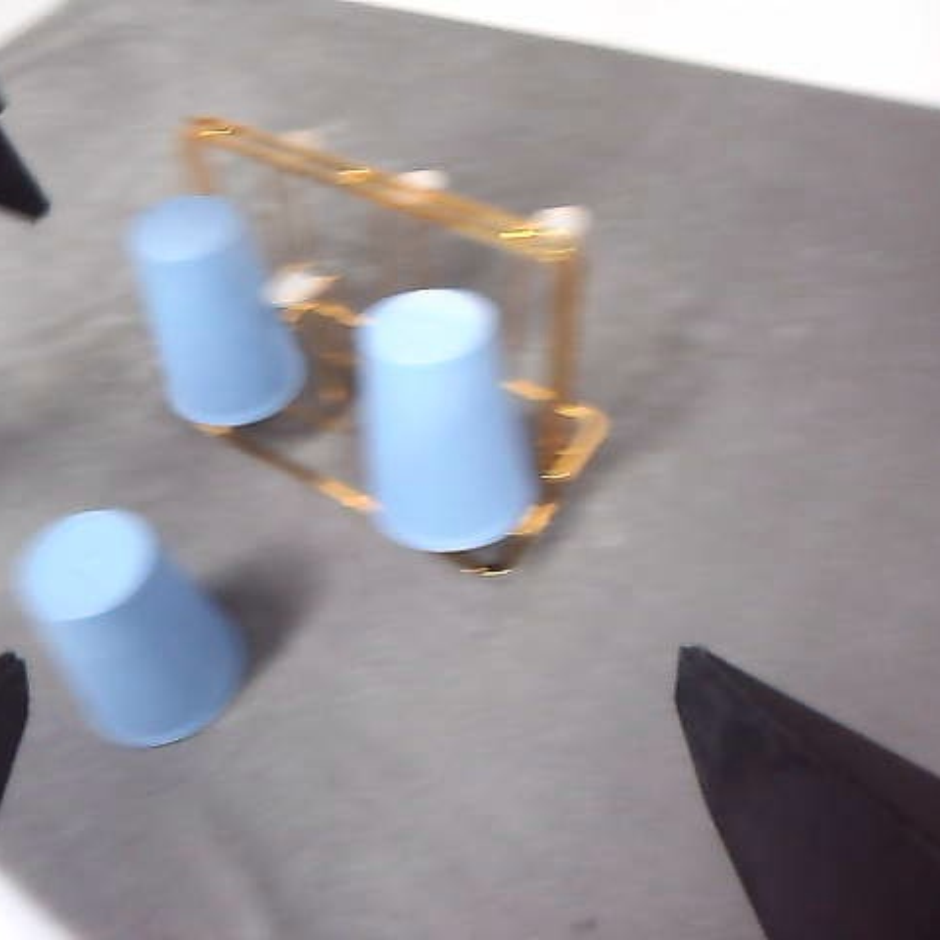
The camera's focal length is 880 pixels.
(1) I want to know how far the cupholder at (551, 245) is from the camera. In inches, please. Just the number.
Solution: 14.8
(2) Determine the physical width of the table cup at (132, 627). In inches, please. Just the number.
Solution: 3.0
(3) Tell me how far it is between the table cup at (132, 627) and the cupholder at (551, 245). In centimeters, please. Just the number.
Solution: 24.2
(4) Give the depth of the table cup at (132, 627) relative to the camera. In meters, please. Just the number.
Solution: 0.379
